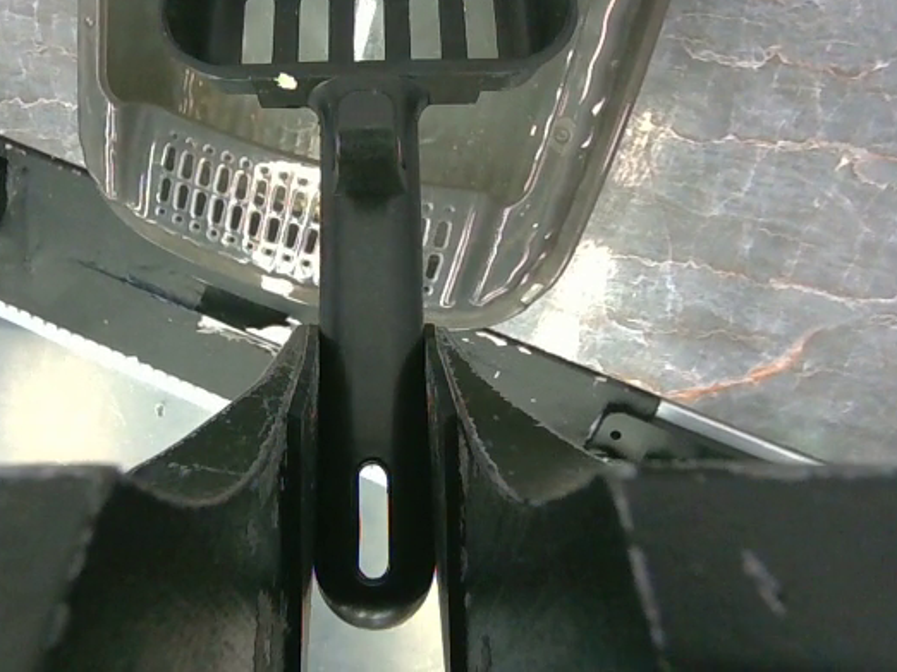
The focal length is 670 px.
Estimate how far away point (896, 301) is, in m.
0.335
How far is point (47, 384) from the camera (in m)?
0.490
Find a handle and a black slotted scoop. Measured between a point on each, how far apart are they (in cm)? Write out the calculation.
Handle: pixel (373, 406), depth ≈ 12.7 cm
Black slotted scoop: pixel (502, 2), depth ≈ 16.9 cm
Gap across the image ≈ 9.8 cm
Depth gap = 16.9 - 12.7 = 4.2 cm
Straight-line distance = √(gap across the image² + depth gap²) = √(9.8² + 4.2²) = 10.7 cm
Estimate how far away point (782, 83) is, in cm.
32.0
